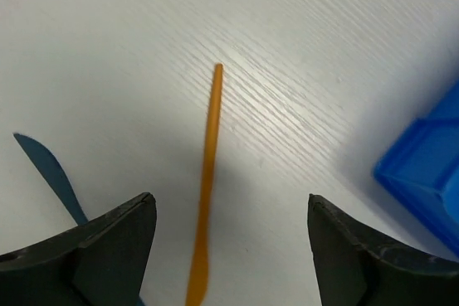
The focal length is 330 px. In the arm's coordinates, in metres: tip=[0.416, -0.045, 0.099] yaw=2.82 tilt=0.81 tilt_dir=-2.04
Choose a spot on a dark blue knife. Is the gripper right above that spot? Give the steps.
Dark blue knife: at (56, 182)
Going straight down, the gripper lands at: (217, 178)
Error right in the image ≈ -0.112 m
Error up in the image ≈ -0.003 m
Image right, in the arm's axes = (cos(yaw), sin(yaw)) = (cos(2.82), sin(2.82)) = (-0.949, 0.316)
Image up, in the arm's axes = (-sin(yaw), cos(yaw)) = (-0.316, -0.949)
Move = error right × image right + error up × image up = -0.112 × (-0.949, 0.316) + (-0.003) × (-0.316, -0.949) = (0.107, -0.033) m
Target = tip + move = (0.416, -0.045) + (0.107, -0.033) = (0.523, -0.078) m
Distance to move = √(0.107² + (-0.033)²) = 0.112 m
Lined up (within 0.02 m)? 0.112 ≥ 0.02, so no
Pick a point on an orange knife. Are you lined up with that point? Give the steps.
Orange knife: at (205, 203)
Going straight down, the gripper lands at: (217, 178)
Error right in the image ≈ -0.009 m
Error up in the image ≈ -0.019 m
Image right, in the arm's axes = (cos(yaw), sin(yaw)) = (cos(2.82), sin(2.82)) = (-0.949, 0.316)
Image up, in the arm's axes = (-sin(yaw), cos(yaw)) = (-0.316, -0.949)
Move = error right × image right + error up × image up = -0.009 × (-0.949, 0.316) + (-0.019) × (-0.316, -0.949) = (0.015, 0.015) m
Target = tip + move = (0.416, -0.045) + (0.015, 0.015) = (0.431, -0.030) m
Distance to move = √(0.015² + 0.015²) = 0.021 m
Lined up (within 0.02 m)? 0.021 ≥ 0.02, so no
